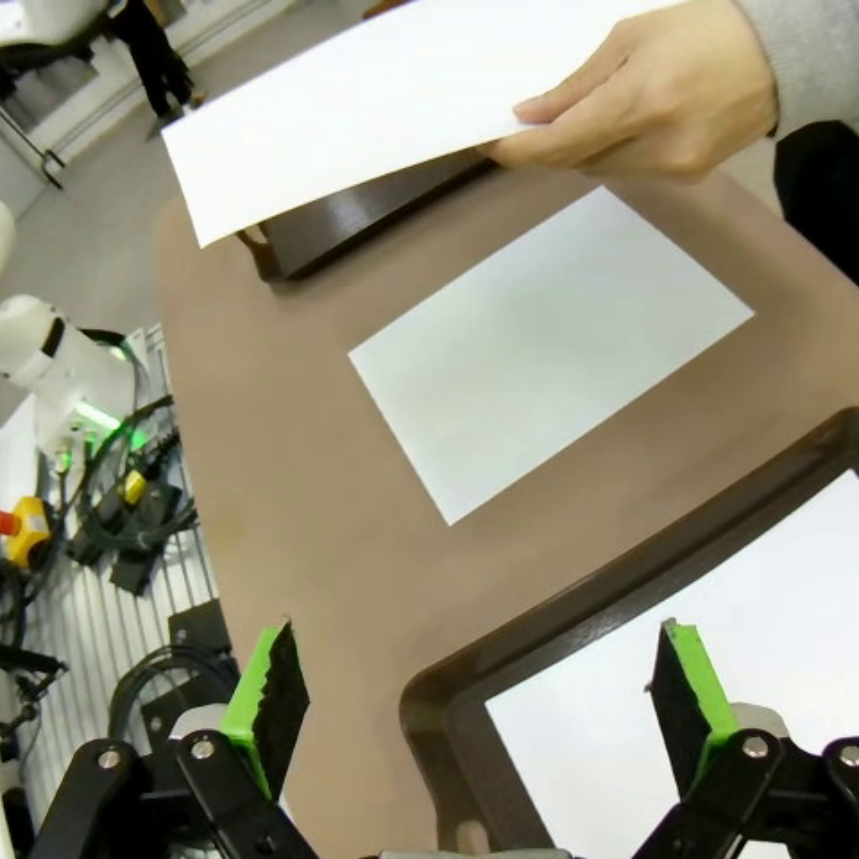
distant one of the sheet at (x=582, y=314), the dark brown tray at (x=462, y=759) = sheet
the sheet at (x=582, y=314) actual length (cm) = 29.4
